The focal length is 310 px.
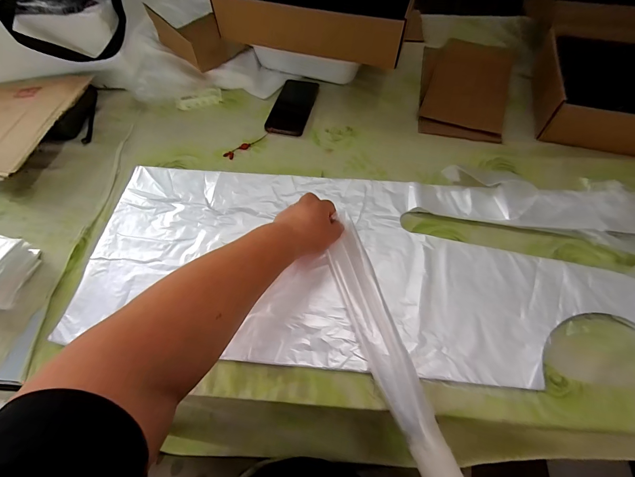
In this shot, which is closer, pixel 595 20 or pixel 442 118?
pixel 442 118

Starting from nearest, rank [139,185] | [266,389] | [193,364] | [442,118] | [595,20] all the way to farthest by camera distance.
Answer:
[193,364] → [266,389] → [139,185] → [442,118] → [595,20]

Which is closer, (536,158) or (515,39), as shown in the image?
(536,158)

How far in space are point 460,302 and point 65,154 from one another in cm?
74.6

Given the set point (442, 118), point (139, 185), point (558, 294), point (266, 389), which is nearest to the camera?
point (266, 389)

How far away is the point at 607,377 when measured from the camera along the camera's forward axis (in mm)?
368

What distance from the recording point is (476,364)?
382 millimetres

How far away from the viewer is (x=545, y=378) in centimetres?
37.6

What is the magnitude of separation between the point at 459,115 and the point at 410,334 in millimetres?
452

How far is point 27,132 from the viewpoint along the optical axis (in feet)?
1.777

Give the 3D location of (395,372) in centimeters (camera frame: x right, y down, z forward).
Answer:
(9.1, 15.5, 35.8)

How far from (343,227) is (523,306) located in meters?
0.268

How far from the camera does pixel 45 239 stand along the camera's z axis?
19.57 inches

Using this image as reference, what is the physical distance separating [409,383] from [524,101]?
2.099 ft

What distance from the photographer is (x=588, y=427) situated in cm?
34.5

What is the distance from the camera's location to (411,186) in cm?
51.9

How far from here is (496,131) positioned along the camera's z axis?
1.918ft

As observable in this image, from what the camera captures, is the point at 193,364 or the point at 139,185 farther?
the point at 139,185

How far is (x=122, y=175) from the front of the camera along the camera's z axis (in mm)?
553

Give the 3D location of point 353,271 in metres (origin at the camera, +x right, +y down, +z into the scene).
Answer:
(0.050, 0.046, 0.434)

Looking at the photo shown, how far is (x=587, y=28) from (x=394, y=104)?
796 millimetres

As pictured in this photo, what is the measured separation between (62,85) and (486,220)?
32.20 inches

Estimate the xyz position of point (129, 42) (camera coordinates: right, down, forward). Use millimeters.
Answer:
(-377, -392, 614)
